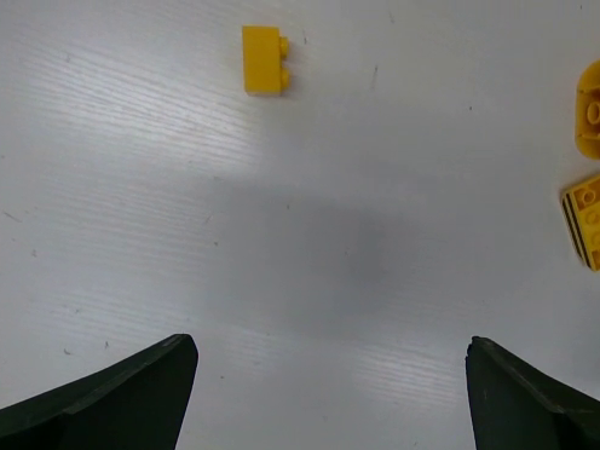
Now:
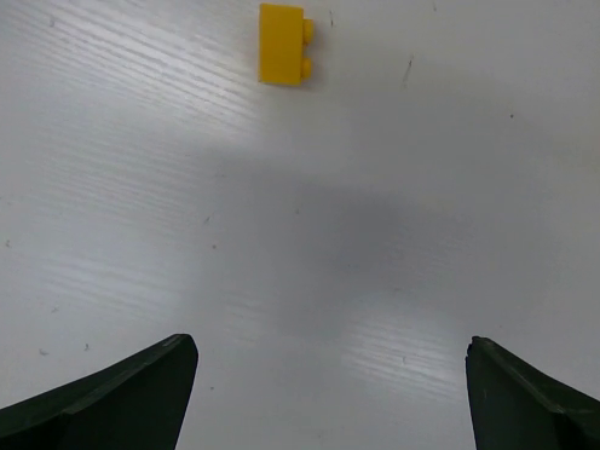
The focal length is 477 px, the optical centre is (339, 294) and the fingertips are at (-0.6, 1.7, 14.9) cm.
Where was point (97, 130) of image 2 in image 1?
[108, 146]
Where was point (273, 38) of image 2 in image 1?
[255, 54]
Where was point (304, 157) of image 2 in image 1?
[290, 160]
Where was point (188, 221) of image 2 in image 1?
[191, 222]
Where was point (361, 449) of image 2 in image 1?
[364, 438]
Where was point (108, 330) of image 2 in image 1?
[125, 329]
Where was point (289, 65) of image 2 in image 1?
[270, 77]
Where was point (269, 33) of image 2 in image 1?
[250, 50]
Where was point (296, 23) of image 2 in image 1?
[274, 40]
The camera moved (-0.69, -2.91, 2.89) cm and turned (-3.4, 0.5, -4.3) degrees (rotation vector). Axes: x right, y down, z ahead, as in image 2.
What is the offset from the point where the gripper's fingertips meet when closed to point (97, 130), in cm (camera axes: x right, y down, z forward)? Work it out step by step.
Same point in image 1: (108, 146)
Lens distortion: small
Without the rotation = (108, 146) rotated by (3.4, -0.5, 4.3) degrees = (111, 96)
Disparity in y = 96 - 130 = -34 px
Pixels from centre = 96 - 294 = -198 px
Depth = (focal length * move down - pixels from centre * move ahead) / disparity = (477 * (-2.91) - (-198) * 2.89) / (-34) = (-1388.07 - (-572.22)) / (-34) = -815.85 / (-34) = 24.0 cm
Right of the camera ~ -12.3 cm
Down from the camera ~ -8.4 cm
From the fingertips = (right, down, depth) - fingertips = (-12.3, -8.4, 24.0) - (-0.6, 1.7, 14.9) = (-11.7, -10.1, 9.1) cm
Is that point where the fingertips would close? no
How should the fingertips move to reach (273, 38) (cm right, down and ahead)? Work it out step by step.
Same point in image 1: (255, 54)
Lens distortion: small
Without the rotation = (255, 54) rotated by (3.4, -0.5, 4.3) degrees = (268, 11)
Disparity in y = 11 - 38 = -27 px
Pixels from centre = 11 - 294 = -283 px
Depth = (focal length * move down - pixels from centre * move ahead) / disparity = (477 * (-2.91) - (-283) * 2.89) / (-27) = (-1388.07 - (-817.87)) / (-27) = -570.2 / (-27) = 21.1 cm
Right of the camera = (x - centre x) * depth / focal length = (273 - 339) * 21.1 / 477 = -2.9 cm
Down from the camera = (y - centre y) * depth / focal length = (38 - 294) * 21.1 / 477 = -11.3 cm
From the fingertips = (right, down, depth) - fingertips = (-2.9, -11.3, 21.1) - (-0.6, 1.7, 14.9) = (-2.3, -13.0, 6.2) cm
Is that point where the fingertips would close? no
